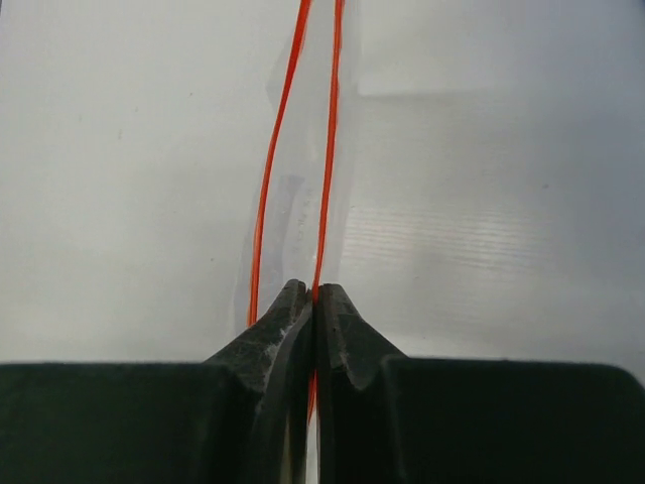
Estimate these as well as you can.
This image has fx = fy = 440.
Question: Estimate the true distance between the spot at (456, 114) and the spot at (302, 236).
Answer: 6.4 inches

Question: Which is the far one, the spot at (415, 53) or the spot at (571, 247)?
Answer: The spot at (415, 53)

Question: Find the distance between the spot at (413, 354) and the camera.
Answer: 13.4 inches

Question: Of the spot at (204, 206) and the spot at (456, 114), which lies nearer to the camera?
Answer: The spot at (456, 114)

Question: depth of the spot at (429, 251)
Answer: 13.5 inches

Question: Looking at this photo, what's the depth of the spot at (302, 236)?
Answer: 15.3 inches

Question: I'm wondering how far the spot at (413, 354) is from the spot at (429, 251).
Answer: 3.2 inches

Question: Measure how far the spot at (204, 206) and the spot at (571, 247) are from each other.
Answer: 12.7 inches

